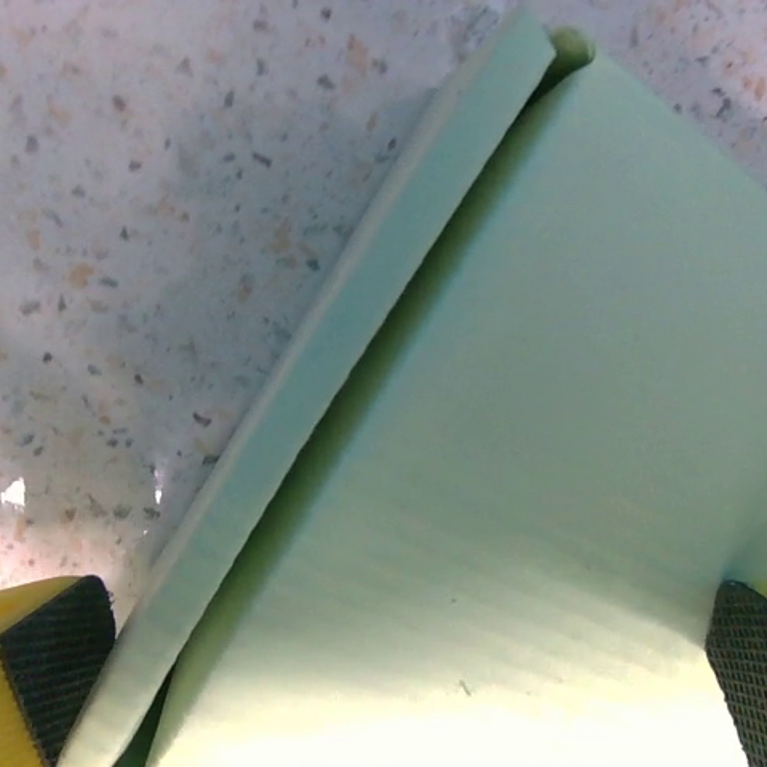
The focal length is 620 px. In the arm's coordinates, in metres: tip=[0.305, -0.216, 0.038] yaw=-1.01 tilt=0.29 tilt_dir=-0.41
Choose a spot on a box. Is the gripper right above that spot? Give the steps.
Box: pixel (561, 416)
Spot straight below the gripper: (409, 611)
Error right in the picture ≈ 0.018 m
Error up in the picture ≈ 0.034 m
Picture right, in the arm's axes = (cos(yaw), sin(yaw)) = (cos(-1.01), sin(-1.01)) = (0.532, -0.847)
Picture up, in the arm's axes = (-sin(yaw), cos(yaw)) = (0.847, 0.532)
Move = error right × picture right + error up × picture up = 0.018 × (0.532, -0.847) + 0.034 × (0.847, 0.532) = (0.038, 0.003) m
Target = tip + move = (0.305, -0.216) + (0.038, 0.003) = (0.343, -0.213) m
Distance to move = √(0.038² + 0.003²) = 0.038 m
Lined up (within 0.02 m)? 0.038 ≥ 0.02, so no
